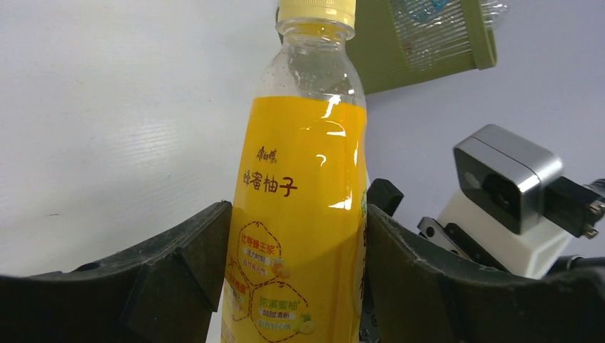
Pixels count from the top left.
- the surface at 298,276–the surface at 487,261 distance: 12.0 cm.
- lens-to-surface at 298,276 distance: 11.3 cm.
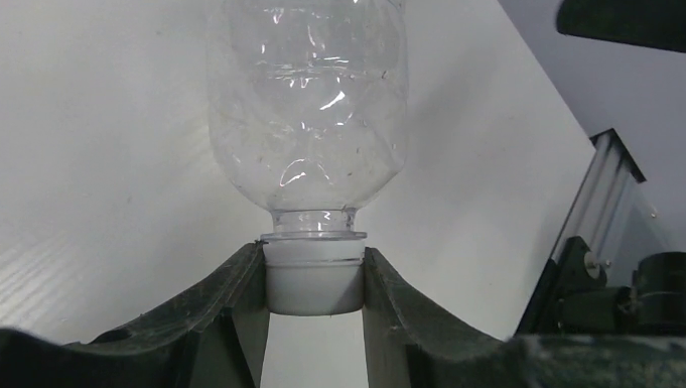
- the surface at 540,179–the surface at 318,336 distance: 33.1 cm.
- lens-to-surface at 597,167 distance: 58.2 cm.
